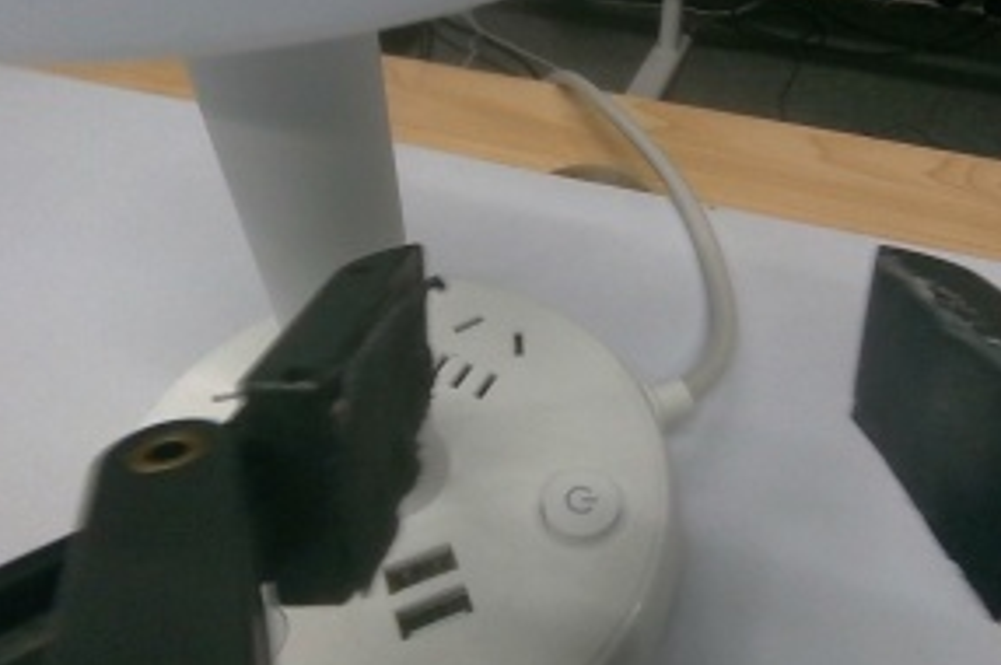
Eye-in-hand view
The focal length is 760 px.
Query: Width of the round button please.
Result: Around 15 mm
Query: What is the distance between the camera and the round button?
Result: Around 150 mm
